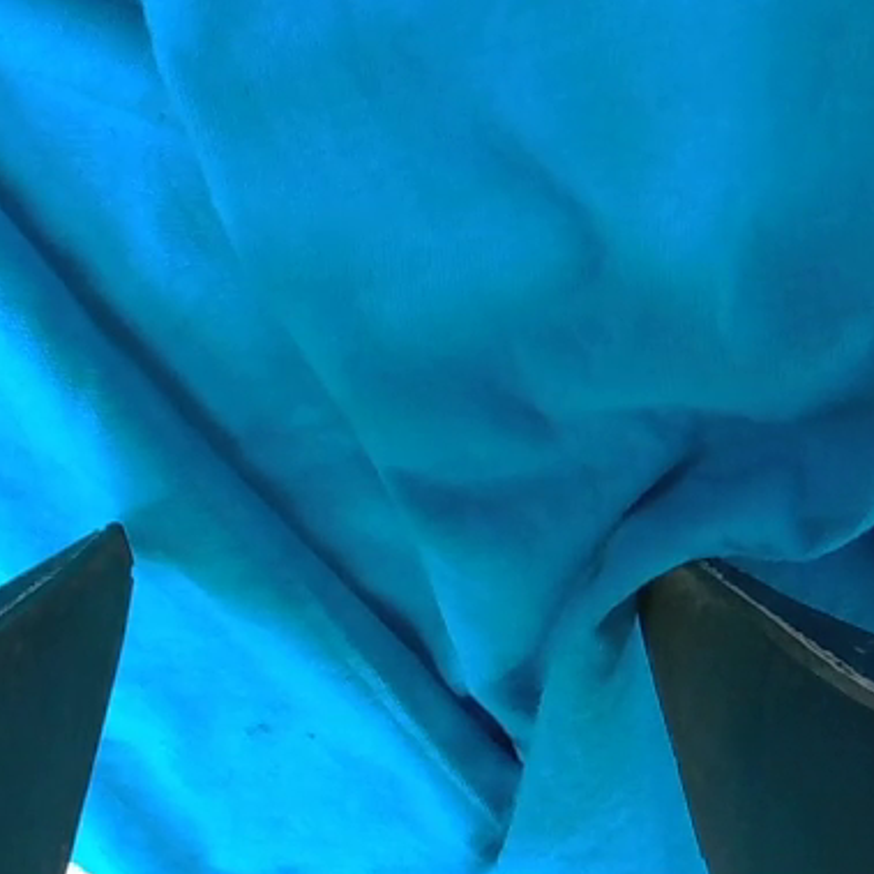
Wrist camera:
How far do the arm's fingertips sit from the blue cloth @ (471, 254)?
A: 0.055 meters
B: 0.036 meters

A

